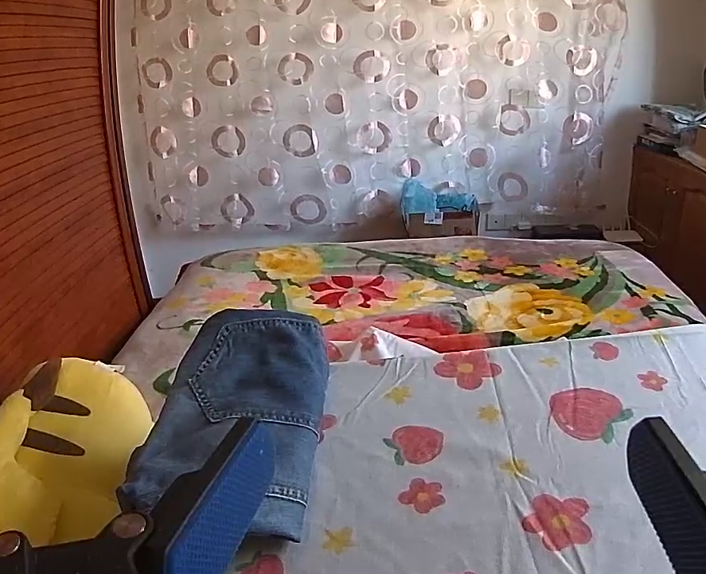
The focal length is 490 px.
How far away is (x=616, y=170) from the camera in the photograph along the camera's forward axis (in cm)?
198.9

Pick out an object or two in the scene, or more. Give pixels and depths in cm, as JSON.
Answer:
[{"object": "pants", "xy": [247, 399], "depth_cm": 40.2}, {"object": "plush toy", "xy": [48, 462], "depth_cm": 49.6}, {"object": "quilt", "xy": [542, 518], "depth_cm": 31.2}]

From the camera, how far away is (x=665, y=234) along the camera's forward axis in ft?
5.836

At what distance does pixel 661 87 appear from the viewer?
1.813 m

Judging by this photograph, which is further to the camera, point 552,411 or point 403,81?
point 403,81

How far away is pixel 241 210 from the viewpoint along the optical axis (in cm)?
212.3

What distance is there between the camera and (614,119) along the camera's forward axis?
6.215ft

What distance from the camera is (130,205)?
4.019 feet

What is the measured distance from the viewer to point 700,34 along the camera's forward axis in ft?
5.479

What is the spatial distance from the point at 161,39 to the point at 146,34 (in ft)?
0.263

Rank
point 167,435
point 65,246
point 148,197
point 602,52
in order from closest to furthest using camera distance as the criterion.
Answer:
point 167,435, point 65,246, point 602,52, point 148,197

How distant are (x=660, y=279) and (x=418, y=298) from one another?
2.312 feet

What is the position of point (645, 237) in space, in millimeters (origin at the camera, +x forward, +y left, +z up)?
(1941, -1305, 233)

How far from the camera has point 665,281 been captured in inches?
46.92

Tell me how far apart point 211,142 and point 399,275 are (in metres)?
1.152

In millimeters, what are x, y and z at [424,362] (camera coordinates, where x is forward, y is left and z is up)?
(504, -73, -78)

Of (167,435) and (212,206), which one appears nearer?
(167,435)

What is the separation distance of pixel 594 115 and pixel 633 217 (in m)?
0.524
